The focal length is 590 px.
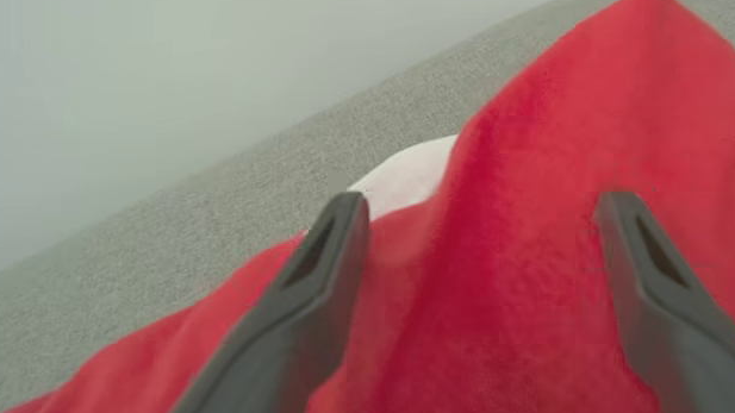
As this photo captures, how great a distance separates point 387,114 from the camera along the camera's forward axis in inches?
9.97

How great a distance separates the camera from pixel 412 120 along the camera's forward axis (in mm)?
246

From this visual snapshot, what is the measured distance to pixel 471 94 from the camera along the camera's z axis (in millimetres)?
244

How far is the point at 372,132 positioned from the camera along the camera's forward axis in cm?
24.8

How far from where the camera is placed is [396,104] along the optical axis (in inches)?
10.12

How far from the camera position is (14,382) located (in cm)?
21.7

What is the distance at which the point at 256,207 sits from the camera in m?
0.236

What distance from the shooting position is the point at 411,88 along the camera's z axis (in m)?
0.261
